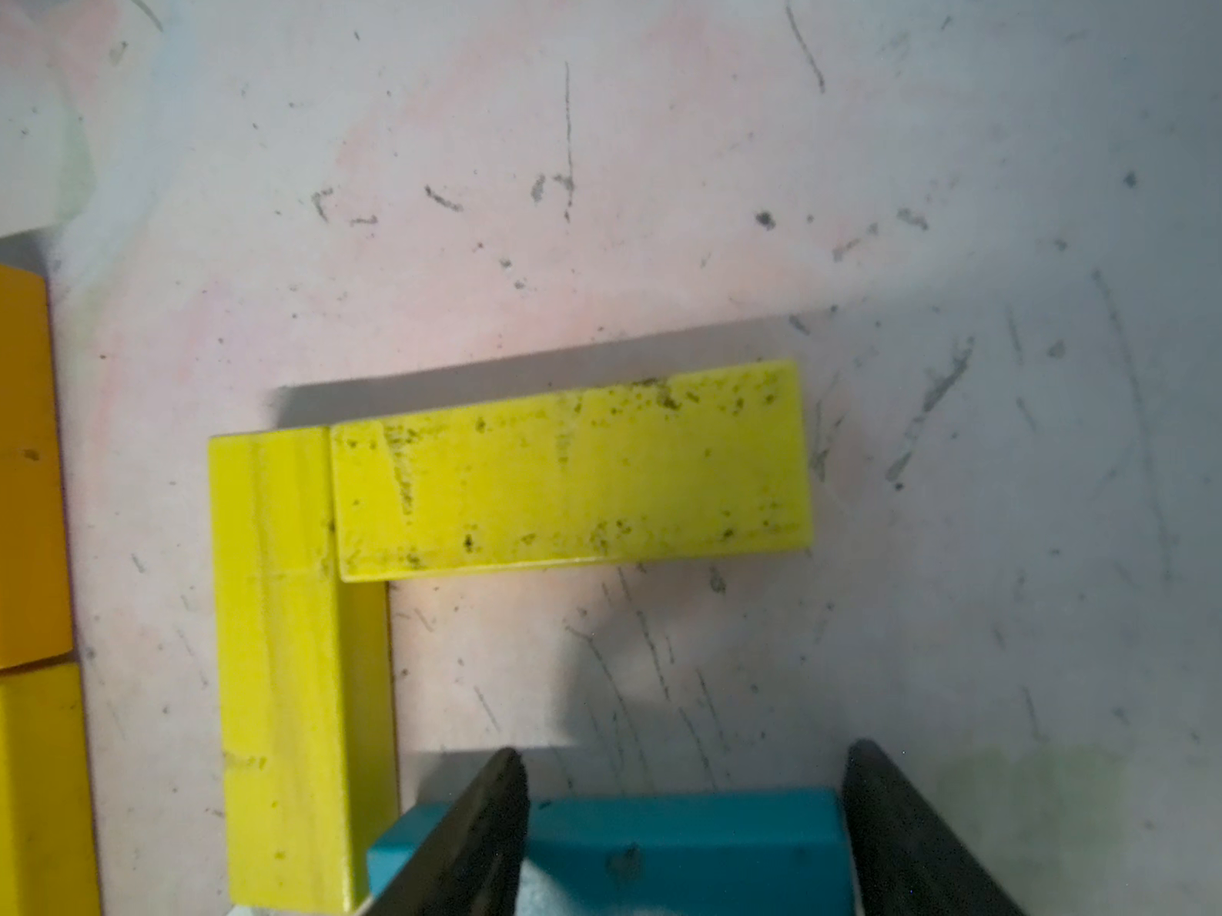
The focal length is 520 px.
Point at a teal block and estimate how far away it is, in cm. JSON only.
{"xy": [686, 857], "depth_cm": 9.0}
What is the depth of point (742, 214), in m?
0.103
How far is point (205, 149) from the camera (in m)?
0.128
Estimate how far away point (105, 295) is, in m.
0.133
